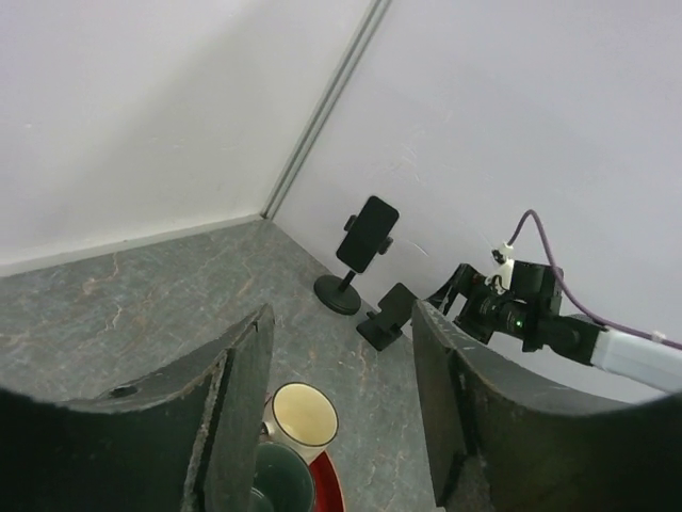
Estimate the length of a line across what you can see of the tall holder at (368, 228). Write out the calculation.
True size ≈ 24.9 cm
Edges: (330, 308), (386, 202)
Size in pixels = √((386 − 330)² + (308 − 202)²) = 120 px
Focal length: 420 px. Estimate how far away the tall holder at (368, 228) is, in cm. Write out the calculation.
Distance = focal length × true size ÷ size in pixels = 420 × 24.9 ÷ 120 = 87.2 cm
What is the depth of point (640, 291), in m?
0.772
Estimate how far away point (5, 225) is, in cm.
53.0
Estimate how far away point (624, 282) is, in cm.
78.1
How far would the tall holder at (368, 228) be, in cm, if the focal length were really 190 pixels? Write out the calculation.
Distance = focal length × true size ÷ size in pixels = 190 × 24.9 ÷ 120 = 39.4 cm
